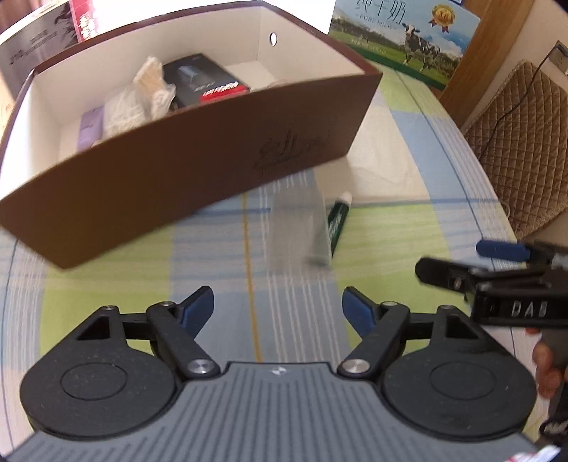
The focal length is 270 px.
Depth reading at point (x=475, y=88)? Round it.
63cm

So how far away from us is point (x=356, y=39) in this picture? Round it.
42cm

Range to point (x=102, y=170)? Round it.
14cm

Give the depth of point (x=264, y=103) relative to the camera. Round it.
17cm

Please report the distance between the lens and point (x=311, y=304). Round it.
22cm

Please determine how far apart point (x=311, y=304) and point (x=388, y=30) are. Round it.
50cm

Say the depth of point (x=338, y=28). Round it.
41cm

